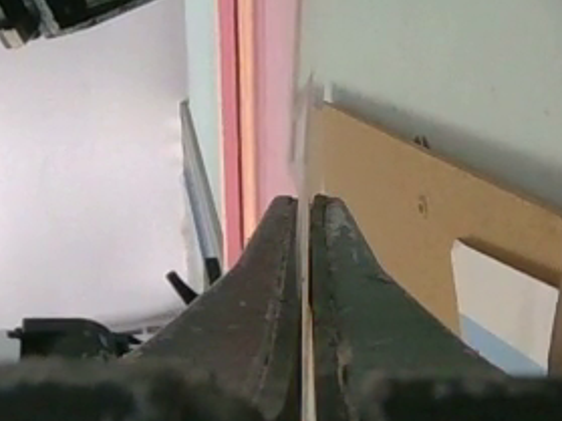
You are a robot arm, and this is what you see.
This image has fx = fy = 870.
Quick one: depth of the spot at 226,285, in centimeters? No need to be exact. 10 centimeters
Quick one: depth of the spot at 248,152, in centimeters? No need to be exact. 41 centimeters
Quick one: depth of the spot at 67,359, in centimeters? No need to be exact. 59 centimeters
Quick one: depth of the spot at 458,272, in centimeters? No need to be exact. 19 centimeters
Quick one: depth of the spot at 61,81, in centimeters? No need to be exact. 80 centimeters
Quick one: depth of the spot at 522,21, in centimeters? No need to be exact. 15 centimeters
